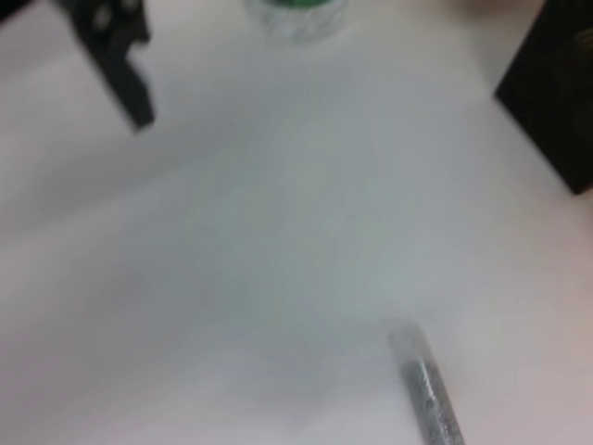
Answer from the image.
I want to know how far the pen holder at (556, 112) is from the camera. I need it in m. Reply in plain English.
The z-distance from the camera to the pen holder at (556, 112) is 0.270 metres.
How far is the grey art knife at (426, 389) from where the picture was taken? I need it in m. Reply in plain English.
From the viewpoint of this photo, the grey art knife at (426, 389) is 0.250 metres away.
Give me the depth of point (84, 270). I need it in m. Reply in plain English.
The depth of point (84, 270) is 0.268 metres.
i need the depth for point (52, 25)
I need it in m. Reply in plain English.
The distance from the camera to point (52, 25) comes out to 0.324 metres.
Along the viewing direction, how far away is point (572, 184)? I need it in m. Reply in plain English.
The camera sees point (572, 184) at a depth of 0.285 metres.
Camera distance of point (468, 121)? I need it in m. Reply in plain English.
The distance from the camera to point (468, 121) comes out to 0.306 metres.
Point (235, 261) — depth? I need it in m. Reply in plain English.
The depth of point (235, 261) is 0.271 metres.
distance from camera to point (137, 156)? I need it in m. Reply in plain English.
Relative to the camera, point (137, 156) sits at a depth of 0.292 metres.
